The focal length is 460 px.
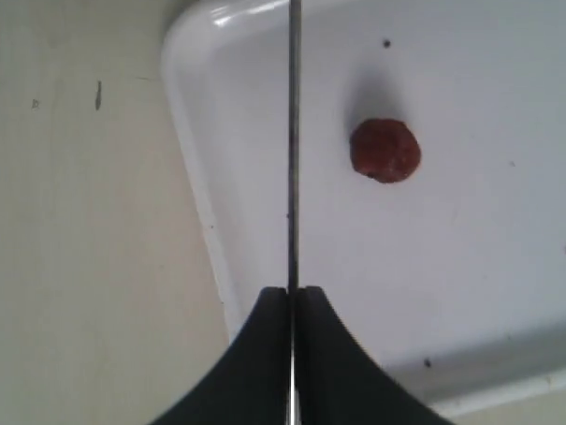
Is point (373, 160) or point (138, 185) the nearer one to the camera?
point (373, 160)

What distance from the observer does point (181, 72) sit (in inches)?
8.25

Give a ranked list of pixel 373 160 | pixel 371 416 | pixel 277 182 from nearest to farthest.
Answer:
pixel 371 416
pixel 373 160
pixel 277 182

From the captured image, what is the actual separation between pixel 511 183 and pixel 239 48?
0.132 meters

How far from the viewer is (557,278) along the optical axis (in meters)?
0.187

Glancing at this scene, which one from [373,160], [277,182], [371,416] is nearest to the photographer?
[371,416]

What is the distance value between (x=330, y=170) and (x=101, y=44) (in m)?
0.125

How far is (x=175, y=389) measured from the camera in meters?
0.201

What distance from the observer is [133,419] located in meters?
0.202

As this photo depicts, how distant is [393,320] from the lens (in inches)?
7.55

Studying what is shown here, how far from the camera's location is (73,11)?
22.2 cm

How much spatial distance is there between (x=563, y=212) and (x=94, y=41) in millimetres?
222

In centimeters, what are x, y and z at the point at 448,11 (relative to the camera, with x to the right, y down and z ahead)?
(7.3, -8.8, 20.0)

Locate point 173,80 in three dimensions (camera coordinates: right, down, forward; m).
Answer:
(-0.050, -0.060, 0.208)

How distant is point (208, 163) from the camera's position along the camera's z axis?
0.205 meters

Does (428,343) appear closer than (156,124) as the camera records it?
Yes

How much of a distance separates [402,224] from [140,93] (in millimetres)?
133

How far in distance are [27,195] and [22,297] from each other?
0.046 meters

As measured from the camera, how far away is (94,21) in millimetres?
220

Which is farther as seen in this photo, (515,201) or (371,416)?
(515,201)

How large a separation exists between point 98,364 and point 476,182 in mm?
180

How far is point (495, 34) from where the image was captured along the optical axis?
0.197 m

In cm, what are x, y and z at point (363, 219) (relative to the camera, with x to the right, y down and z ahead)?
(3.4, 0.3, 19.6)
